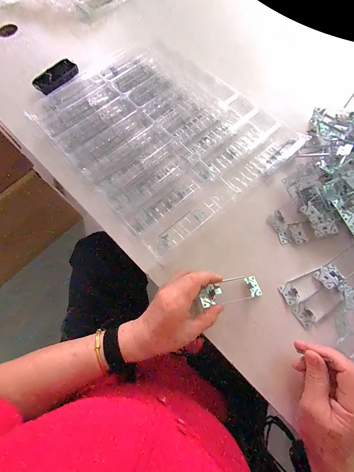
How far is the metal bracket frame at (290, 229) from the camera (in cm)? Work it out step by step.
Opposite edges: (275, 210), (299, 244)
True size ≈ 7.5 cm
Apparent size = sqrt((299 - 275)^2 + (244 - 210)^2) = 42 px
Focal length ≈ 220 px
Depth = focal length * true size / apparent size = 220 * 7.5 / 42 = 39.3 cm
